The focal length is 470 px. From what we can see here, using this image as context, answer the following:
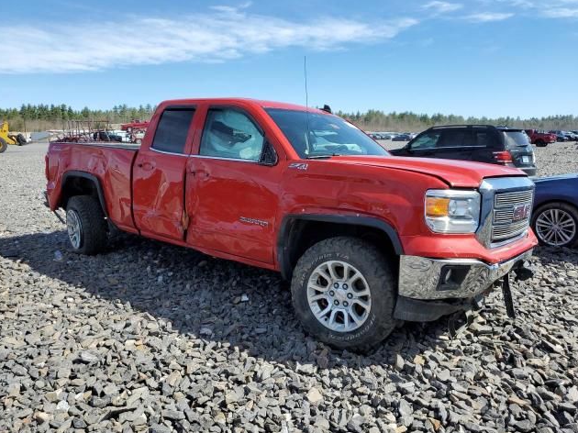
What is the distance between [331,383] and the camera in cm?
313

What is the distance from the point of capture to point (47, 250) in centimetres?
620

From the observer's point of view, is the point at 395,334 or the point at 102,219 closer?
the point at 395,334

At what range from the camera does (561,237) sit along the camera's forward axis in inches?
251

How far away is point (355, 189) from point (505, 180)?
46.5 inches

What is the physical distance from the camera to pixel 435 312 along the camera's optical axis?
323cm

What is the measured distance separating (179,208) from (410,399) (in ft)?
8.90

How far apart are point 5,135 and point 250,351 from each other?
3297 centimetres

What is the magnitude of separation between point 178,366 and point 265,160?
174cm

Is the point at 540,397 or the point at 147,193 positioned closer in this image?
the point at 540,397

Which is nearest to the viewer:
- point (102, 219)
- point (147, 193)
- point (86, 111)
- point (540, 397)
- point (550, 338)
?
point (540, 397)

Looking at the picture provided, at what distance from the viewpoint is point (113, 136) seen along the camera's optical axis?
1004 cm

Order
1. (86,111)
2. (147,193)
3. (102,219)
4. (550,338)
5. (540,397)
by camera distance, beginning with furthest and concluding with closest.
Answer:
(86,111) → (102,219) → (147,193) → (550,338) → (540,397)

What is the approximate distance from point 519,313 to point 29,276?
4991 millimetres

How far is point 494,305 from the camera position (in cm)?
431

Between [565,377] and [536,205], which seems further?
[536,205]

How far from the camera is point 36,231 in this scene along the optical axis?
741 centimetres

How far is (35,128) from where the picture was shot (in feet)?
223

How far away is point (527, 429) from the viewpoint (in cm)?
269

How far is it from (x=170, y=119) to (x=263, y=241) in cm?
192

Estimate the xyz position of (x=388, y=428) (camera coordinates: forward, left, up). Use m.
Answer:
(2.68, -0.57, -1.22)

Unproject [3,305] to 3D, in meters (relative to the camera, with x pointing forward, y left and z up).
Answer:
(4.27, 2.61, -0.82)

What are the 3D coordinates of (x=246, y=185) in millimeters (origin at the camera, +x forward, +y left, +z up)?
(3978, 362, 261)
